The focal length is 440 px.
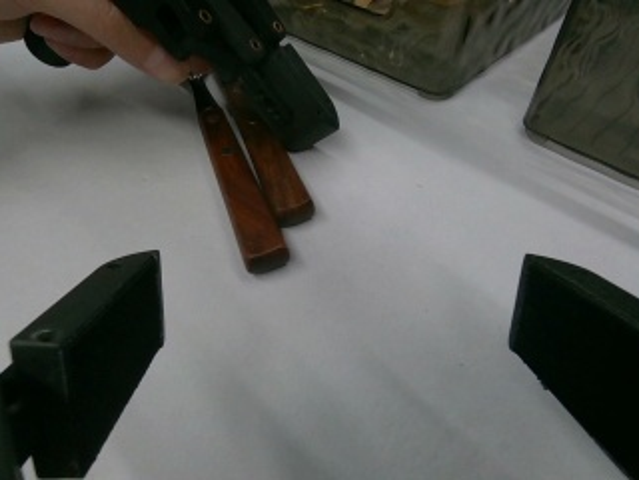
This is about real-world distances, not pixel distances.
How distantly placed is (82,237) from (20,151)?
0.079 metres

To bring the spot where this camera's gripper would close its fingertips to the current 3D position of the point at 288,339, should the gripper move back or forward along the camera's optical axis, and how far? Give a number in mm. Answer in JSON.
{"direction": "forward", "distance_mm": 28}

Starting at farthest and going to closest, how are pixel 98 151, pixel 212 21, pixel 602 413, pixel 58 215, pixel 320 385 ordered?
pixel 98 151 → pixel 58 215 → pixel 212 21 → pixel 320 385 → pixel 602 413

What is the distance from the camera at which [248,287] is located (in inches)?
6.04

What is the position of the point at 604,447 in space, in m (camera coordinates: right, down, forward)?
(0.048, 0.035, 0.075)

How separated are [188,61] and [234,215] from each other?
6.6 cm

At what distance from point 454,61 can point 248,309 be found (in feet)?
0.493

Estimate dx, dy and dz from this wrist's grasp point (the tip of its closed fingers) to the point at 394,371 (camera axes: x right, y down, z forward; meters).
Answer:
(0.021, 0.033, 0.020)

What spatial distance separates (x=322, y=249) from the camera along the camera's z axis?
0.163 metres

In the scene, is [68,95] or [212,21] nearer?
[212,21]

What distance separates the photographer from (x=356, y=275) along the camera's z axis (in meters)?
0.155

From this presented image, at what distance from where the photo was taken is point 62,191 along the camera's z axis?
0.189m

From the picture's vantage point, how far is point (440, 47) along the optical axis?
7.91 inches

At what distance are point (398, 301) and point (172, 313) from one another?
7.7 centimetres

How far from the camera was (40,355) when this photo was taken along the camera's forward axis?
0.188 ft

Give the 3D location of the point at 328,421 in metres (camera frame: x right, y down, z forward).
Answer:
(0.002, 0.051, 0.124)

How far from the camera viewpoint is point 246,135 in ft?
0.635

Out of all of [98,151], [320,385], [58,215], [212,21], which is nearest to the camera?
[320,385]

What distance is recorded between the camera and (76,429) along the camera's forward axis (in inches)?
2.38

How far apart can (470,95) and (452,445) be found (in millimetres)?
169

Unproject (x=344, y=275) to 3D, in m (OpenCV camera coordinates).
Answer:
(0.009, 0.012, 0.156)

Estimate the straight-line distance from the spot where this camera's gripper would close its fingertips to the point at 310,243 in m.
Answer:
0.053

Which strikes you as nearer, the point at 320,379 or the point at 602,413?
the point at 602,413

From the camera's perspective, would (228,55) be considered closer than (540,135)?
Yes

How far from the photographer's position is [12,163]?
20.3 centimetres

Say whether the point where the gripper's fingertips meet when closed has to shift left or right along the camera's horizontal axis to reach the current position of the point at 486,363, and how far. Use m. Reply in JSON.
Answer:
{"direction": "right", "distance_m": 0.048}
